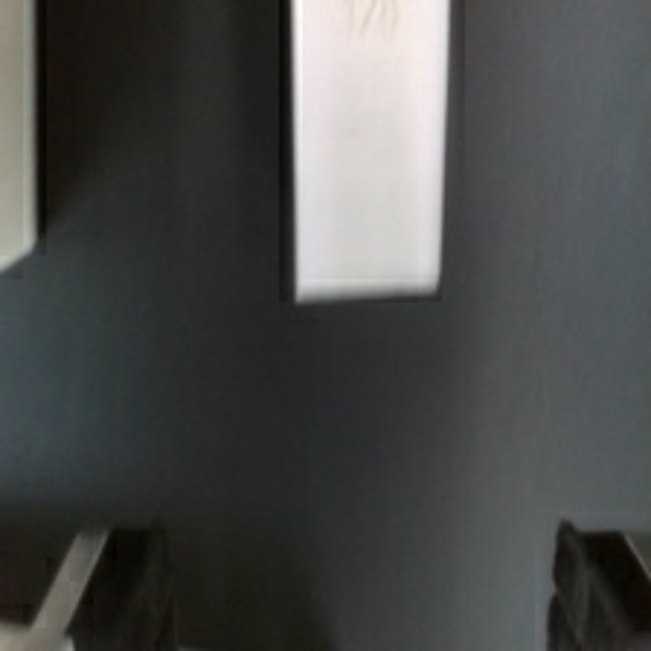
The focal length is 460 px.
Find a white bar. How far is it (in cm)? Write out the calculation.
Pixel: (370, 77)
Endpoints: (294, 151), (443, 151)
Apparent span = 443 − 294 = 149 px
Real span ≈ 3.1 cm
Depth = focal length × real span ÷ apparent span = 460 × 3.1 ÷ 149 = 9.6 cm
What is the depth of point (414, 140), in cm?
9.6
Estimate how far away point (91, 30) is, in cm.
11.8
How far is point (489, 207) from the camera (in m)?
0.13
